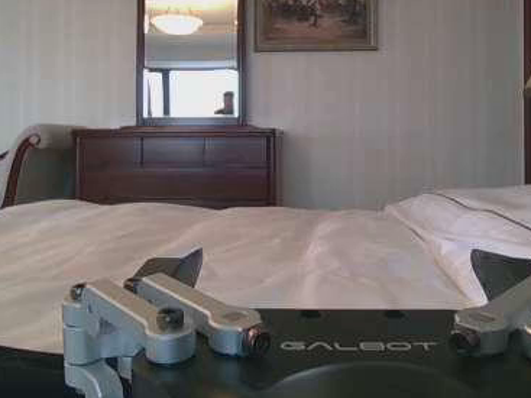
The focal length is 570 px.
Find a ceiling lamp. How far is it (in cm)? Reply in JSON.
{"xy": [171, 23], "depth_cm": 357.5}
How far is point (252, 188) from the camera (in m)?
3.11
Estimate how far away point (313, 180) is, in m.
3.57
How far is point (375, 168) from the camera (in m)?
3.56
